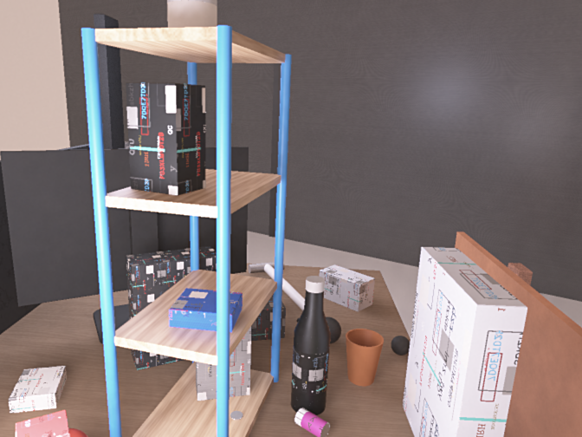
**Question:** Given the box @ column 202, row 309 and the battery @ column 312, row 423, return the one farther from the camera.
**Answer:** battery

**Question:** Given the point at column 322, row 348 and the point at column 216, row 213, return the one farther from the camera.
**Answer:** point at column 322, row 348

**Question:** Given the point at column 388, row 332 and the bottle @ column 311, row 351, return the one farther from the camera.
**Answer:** point at column 388, row 332

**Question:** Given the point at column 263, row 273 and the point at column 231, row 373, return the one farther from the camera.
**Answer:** point at column 263, row 273

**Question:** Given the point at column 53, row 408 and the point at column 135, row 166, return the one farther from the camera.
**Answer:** point at column 53, row 408

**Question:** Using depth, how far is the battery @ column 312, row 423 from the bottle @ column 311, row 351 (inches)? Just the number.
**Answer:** 4.2

